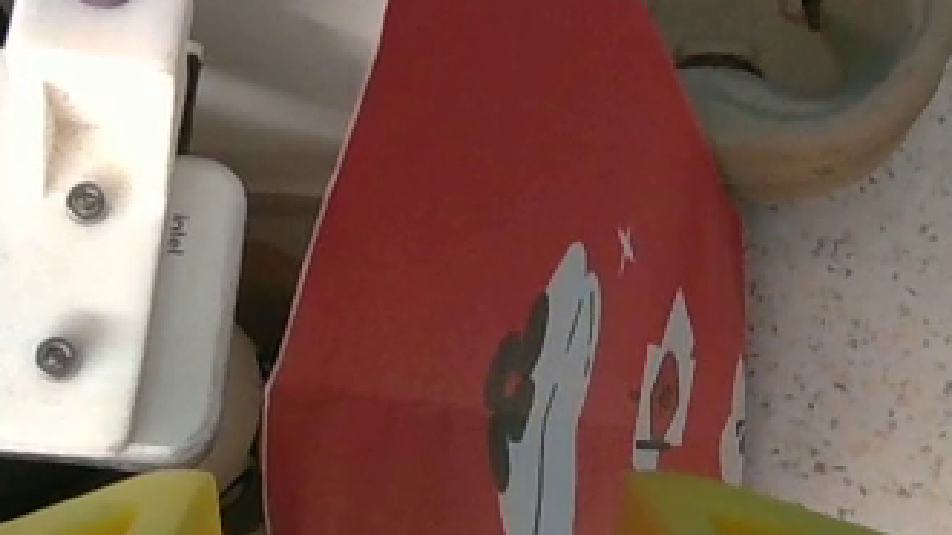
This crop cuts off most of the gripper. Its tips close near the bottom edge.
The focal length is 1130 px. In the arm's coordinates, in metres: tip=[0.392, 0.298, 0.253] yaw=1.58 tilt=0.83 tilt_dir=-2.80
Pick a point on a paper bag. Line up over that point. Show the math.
Paper bag: pixel (481, 153)
Spot straight below the gripper: (415, 524)
Gap right in the image ≈ 0.005 m
Gap up in the image ≈ 0.033 m
Image right, in the arm's axes = (cos(yaw), sin(yaw)) = (cos(1.58), sin(1.58)) = (-0.009, 1.000)
Image up, in the arm's axes = (-sin(yaw), cos(yaw)) = (-1.000, -0.009)
Move = gap right * image right + gap up * image up = 0.005 * (-0.009, 1.000) + 0.033 * (-1.000, -0.009) = (-0.033, 0.005) m
New position = tip + move = (0.392, 0.298) + (-0.033, 0.005) = (0.359, 0.303) m
Length of the move = sqrt((-0.033)^2 + 0.005^2) = 0.033 m
Lined up to begin with (within 0.02 m)? 0.033 >= 0.02, so no
